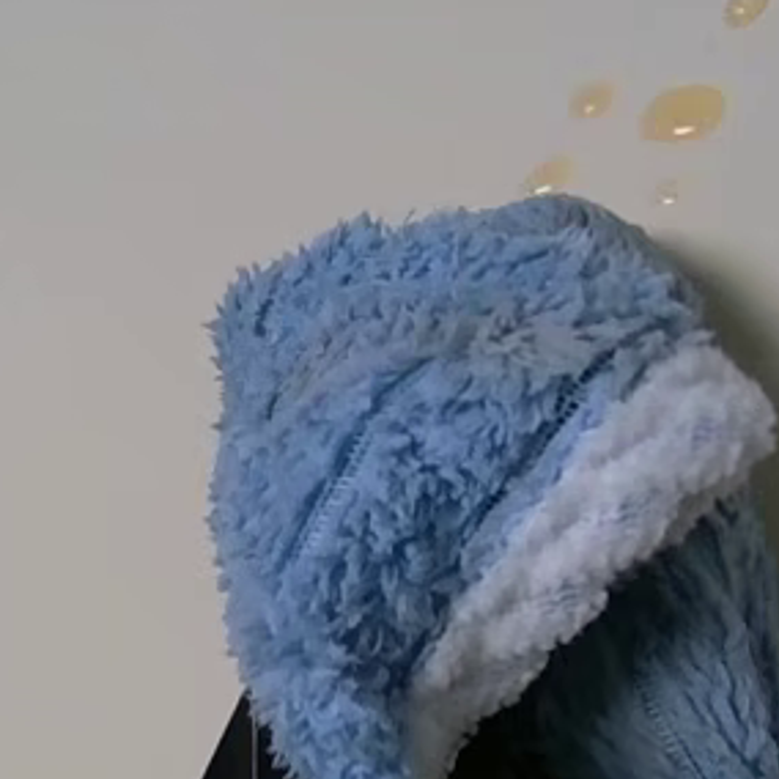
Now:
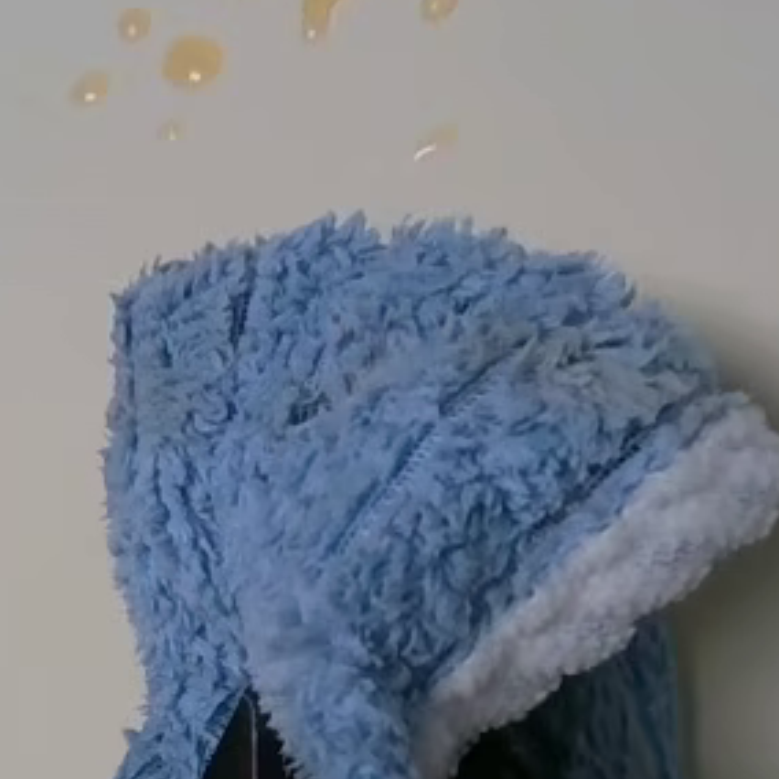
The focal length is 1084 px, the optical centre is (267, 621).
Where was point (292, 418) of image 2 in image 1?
moved
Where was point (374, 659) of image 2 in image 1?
moved
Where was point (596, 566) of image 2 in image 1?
moved
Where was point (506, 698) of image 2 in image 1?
moved
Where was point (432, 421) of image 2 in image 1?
moved
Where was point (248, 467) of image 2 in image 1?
moved
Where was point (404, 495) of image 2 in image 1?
moved
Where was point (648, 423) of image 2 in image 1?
moved
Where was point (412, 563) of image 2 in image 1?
moved
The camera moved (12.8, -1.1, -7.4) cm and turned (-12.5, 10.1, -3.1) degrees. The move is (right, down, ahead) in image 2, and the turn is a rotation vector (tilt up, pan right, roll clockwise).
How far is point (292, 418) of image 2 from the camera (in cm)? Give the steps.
Match in image 1: it moved, so can't triangulate
Estimated depth ~ 11.2 cm
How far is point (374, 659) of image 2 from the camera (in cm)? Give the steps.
Match in image 1: it moved, so can't triangulate
Estimated depth ~ 9.6 cm
